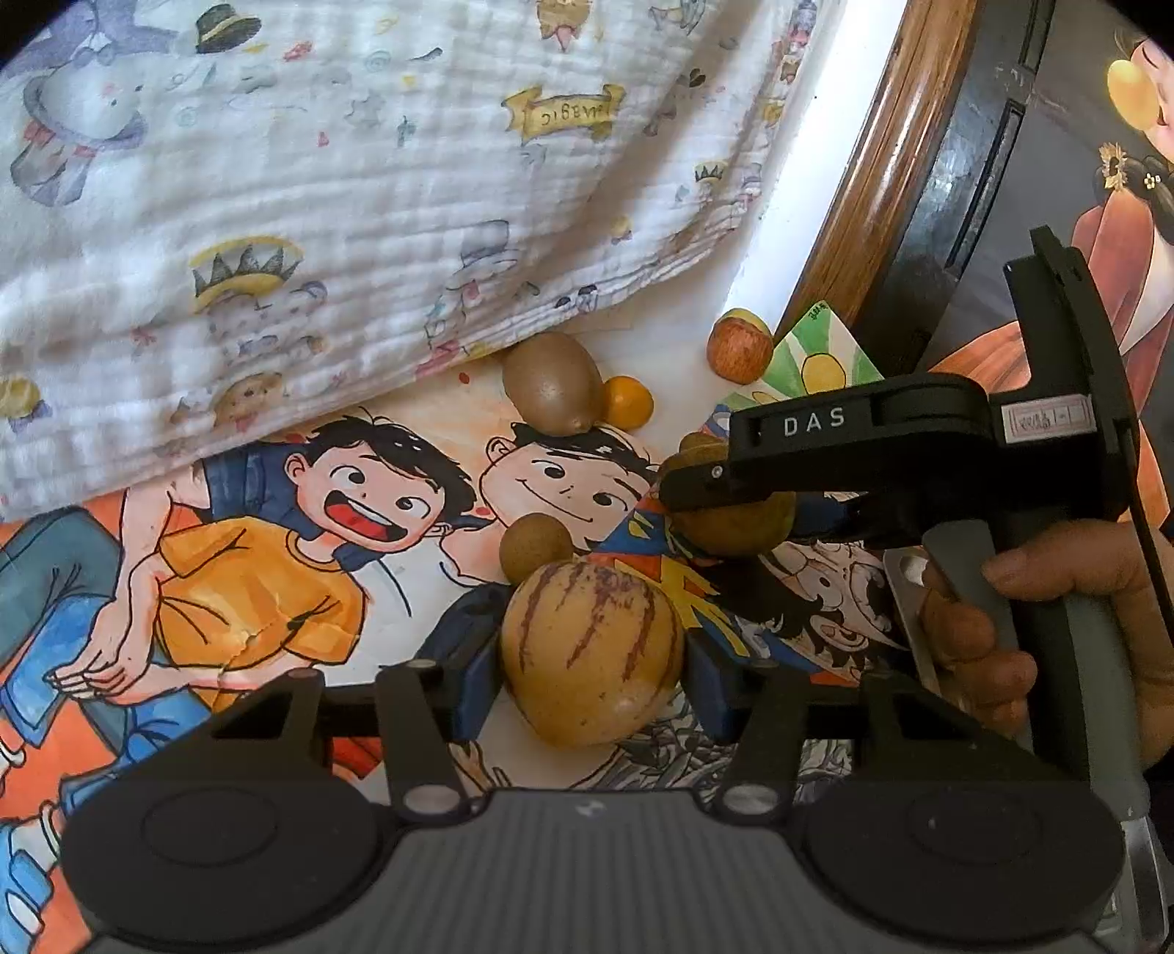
I need to know which of the kiwi @ <552, 379> and the printed white cloth is farther from the camera. kiwi
Quick check: width of the striped tan fruit @ <593, 643>? [centimeters] Leave out the unit. 4.4
How wide does the kiwi @ <552, 379> measure? [centimeters] Leave out the unit. 4.8
